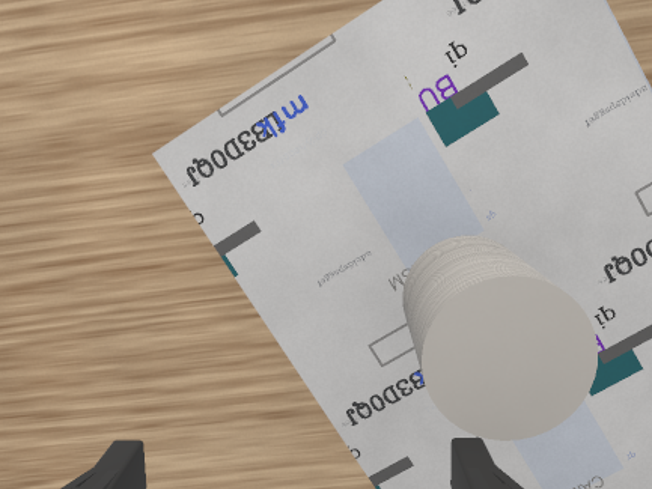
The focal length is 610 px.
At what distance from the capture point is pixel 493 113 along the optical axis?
0.549 ft

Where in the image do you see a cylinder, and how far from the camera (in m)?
[497, 340], 0.128 m

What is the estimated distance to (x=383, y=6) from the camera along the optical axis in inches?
6.44

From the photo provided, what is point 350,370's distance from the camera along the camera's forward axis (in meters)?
0.18

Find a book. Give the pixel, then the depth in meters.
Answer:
[529,175], 0.170 meters

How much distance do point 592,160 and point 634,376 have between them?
6.6 centimetres

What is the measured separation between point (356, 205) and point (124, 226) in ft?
0.26

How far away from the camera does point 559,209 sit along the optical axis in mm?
171

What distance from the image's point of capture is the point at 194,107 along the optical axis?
191 mm

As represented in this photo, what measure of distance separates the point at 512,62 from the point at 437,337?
82 millimetres

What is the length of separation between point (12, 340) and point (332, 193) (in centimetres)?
12.4

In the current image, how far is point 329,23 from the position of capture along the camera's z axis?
0.606ft

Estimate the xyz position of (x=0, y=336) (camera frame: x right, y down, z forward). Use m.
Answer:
(-0.111, 0.032, 0.208)

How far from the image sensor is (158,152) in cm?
17.3

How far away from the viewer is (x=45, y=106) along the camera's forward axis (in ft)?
0.63

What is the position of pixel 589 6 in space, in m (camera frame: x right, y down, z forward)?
(0.069, -0.063, 0.161)
